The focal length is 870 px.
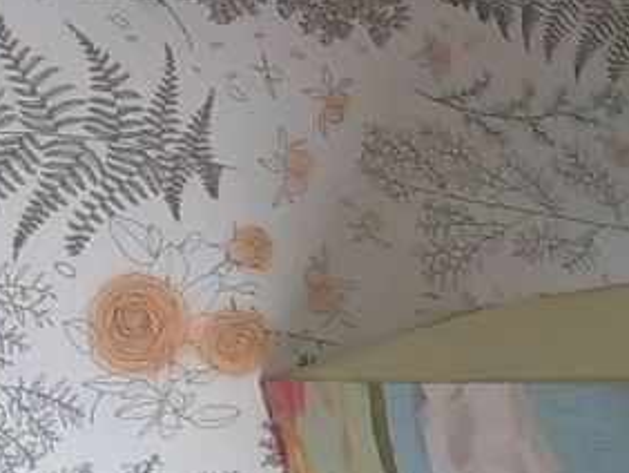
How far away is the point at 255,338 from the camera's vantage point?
1.218 ft

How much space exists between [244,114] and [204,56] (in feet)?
0.104

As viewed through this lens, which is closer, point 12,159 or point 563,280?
point 12,159

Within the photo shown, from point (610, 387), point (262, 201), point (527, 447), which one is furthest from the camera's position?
point (262, 201)

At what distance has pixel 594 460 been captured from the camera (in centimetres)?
17.5

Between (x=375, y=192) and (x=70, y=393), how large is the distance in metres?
0.158

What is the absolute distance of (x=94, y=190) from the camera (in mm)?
356

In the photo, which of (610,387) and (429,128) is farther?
(429,128)

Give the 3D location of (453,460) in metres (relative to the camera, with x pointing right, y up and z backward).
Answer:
(0.033, -0.054, -0.221)

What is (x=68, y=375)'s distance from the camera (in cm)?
34.3

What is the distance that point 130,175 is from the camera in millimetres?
362

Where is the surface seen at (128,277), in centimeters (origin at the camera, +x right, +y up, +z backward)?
(-7.6, -1.6, -35.6)

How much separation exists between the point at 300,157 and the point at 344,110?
0.107 feet

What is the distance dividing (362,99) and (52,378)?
0.184m

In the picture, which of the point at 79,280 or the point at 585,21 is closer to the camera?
the point at 79,280

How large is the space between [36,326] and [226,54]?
0.143 meters

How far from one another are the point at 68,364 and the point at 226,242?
82 mm

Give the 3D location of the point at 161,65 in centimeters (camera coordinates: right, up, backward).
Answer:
(-6.7, 7.5, -37.3)

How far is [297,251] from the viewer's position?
383 mm

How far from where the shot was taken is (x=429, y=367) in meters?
0.260

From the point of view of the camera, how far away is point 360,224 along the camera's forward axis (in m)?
0.395

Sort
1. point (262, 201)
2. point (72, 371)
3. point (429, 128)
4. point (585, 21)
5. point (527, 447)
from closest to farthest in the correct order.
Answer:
1. point (527, 447)
2. point (72, 371)
3. point (262, 201)
4. point (429, 128)
5. point (585, 21)

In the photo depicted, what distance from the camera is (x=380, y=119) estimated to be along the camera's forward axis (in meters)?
0.407
